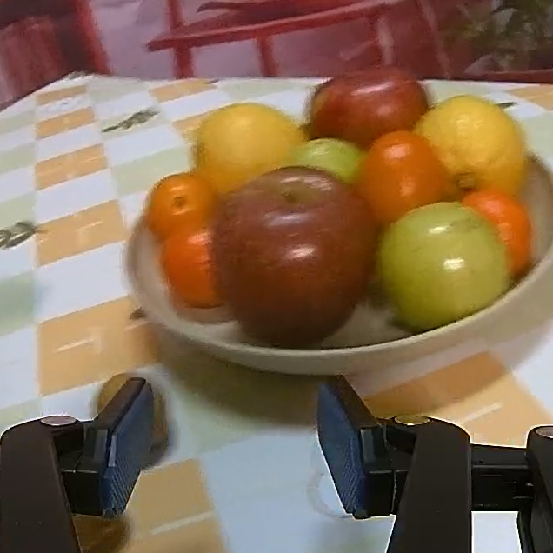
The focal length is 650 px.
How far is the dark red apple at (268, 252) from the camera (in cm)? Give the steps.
Real size ≈ 5.6 cm
Opposite edges: (212, 243), (371, 269)
Apparent size = √((371 - 212)² + (269 - 243)²) = 161 px
Depth = focal length · real size / apparent size = 650 · 5.6 / 161 = 22.6 cm
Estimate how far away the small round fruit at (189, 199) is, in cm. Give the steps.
Real size ≈ 3.4 cm
Opposite edges: (144, 215), (214, 191)
Apparent size = √((214 - 144)² + (215 - 191)²) = 74 px
Depth = focal length · real size / apparent size = 650 · 3.4 / 74 = 29.9 cm
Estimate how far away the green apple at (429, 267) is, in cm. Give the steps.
Real size ≈ 4.2 cm
Opposite edges: (385, 289), (497, 235)
Apparent size = √((497 - 385)² + (289 - 235)²) = 124 px
Depth = focal length · real size / apparent size = 650 · 4.2 / 124 = 22.0 cm
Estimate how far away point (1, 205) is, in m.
0.435
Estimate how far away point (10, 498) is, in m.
0.074
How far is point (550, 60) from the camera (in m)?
1.047
